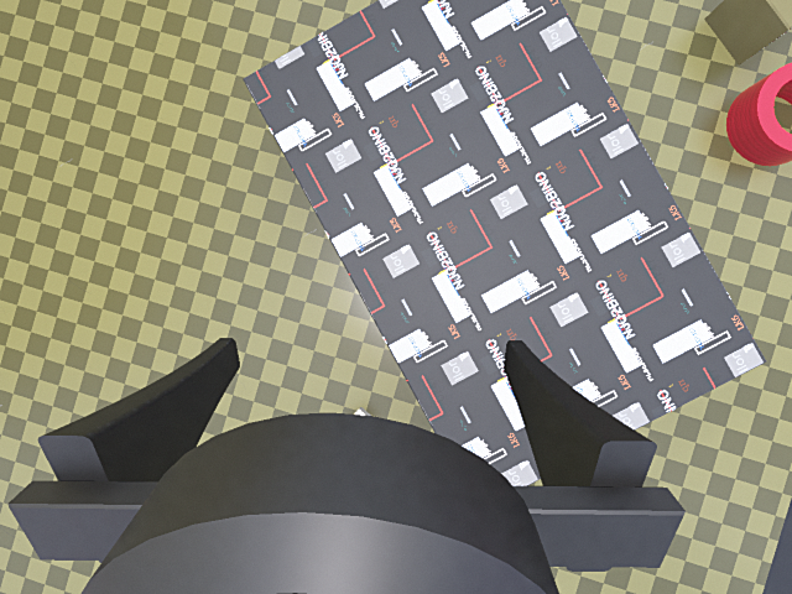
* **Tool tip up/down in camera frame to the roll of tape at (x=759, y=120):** up
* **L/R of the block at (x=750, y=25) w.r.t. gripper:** right
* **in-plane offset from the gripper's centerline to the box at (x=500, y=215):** right by 5.5 cm / up by 4.0 cm
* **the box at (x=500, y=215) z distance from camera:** 16.3 cm
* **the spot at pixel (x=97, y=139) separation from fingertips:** 23.2 cm
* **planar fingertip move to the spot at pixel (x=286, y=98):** left by 4.2 cm / up by 8.9 cm
